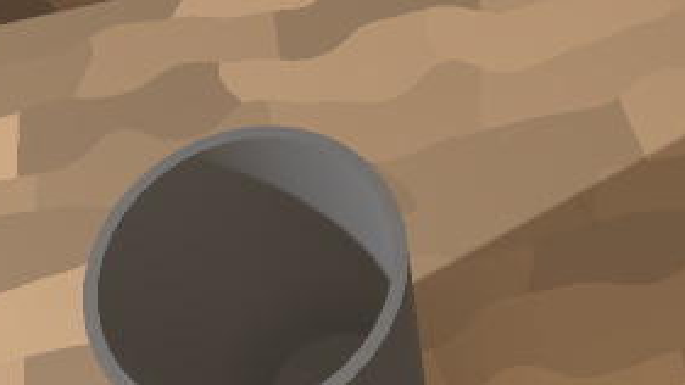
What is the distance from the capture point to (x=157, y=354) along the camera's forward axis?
25.2cm

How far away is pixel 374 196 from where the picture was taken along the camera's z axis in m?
0.23

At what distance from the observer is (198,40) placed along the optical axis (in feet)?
1.26

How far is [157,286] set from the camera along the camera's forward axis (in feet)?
0.84

